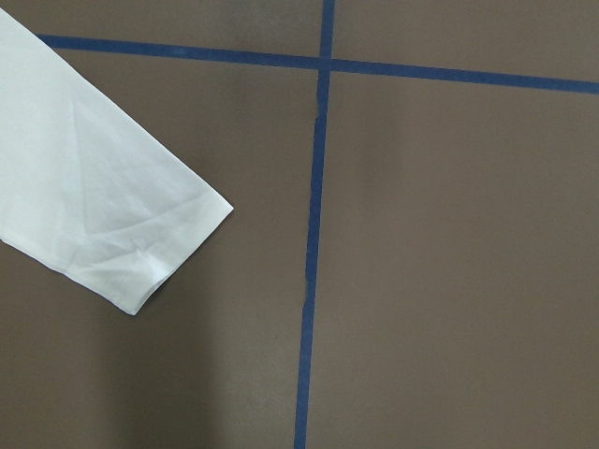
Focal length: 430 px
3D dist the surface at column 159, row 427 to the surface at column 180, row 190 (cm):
19.7
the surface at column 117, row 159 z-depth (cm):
35.3
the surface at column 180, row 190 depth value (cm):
35.7
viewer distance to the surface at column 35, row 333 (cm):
35.0
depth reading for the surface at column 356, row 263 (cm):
36.7
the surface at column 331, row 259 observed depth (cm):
36.6
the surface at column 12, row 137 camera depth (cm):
34.7
